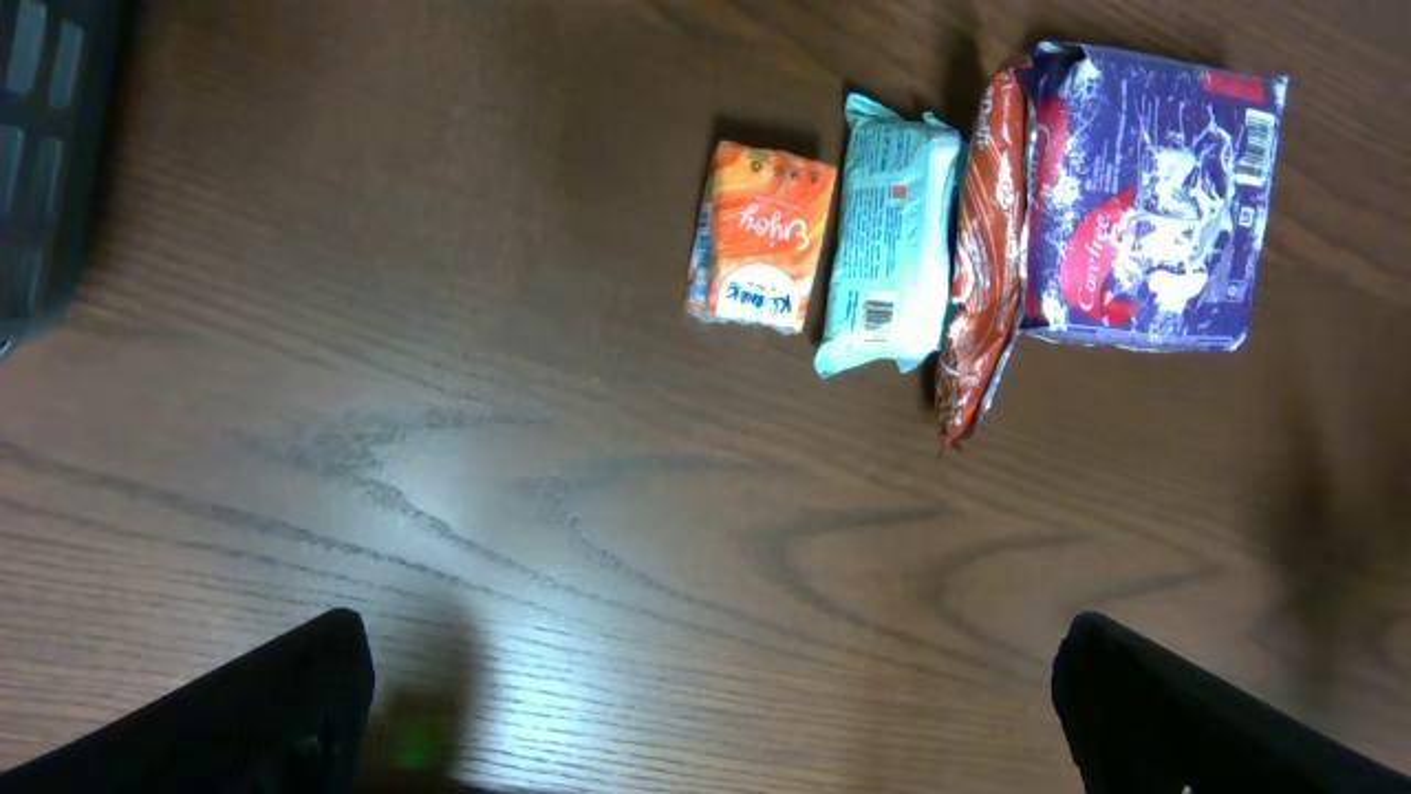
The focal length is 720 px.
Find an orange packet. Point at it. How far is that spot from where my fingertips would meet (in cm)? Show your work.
Where the fingertips would meet: at (704, 652), depth ≈ 9.5 cm
Orange packet: at (766, 201), depth ≈ 30.2 cm
Ahead = object depth − fingertip depth = 30.2 − 9.5 = 20.7 cm
Right of the fingertips ≈ 2.4 cm
Down from the fingertips ≈ -11.7 cm
Distance = √(ahead² + right² + down²) = √(20.7² + 2.4² + (-11.7)²) = 23.9 cm
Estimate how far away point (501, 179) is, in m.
0.31
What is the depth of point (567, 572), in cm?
34.4
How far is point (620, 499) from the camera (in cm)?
34.4
